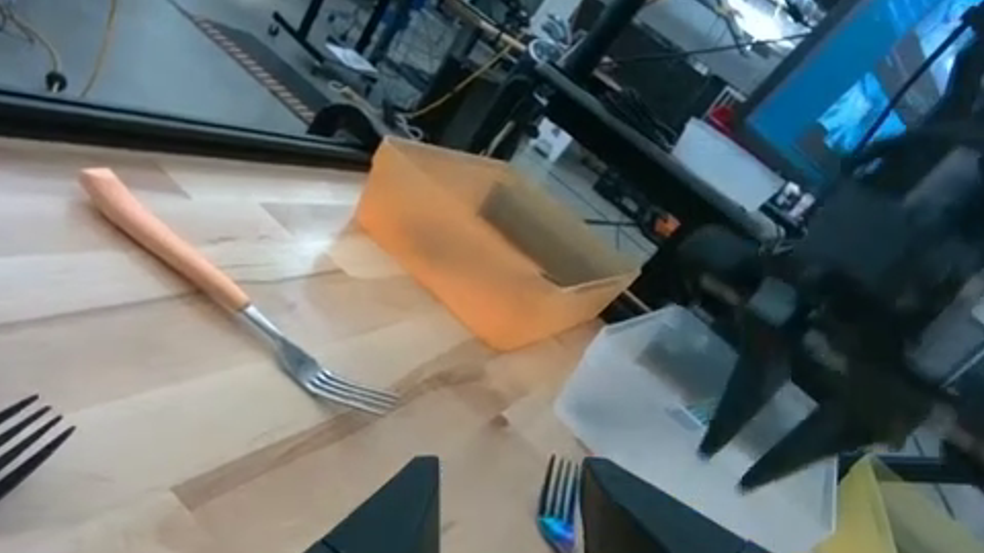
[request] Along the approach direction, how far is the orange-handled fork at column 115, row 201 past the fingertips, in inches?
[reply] 9.8 inches
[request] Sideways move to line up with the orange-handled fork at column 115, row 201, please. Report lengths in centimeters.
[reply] left by 18.3 centimeters
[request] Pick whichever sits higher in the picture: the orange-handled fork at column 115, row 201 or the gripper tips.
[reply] the orange-handled fork at column 115, row 201
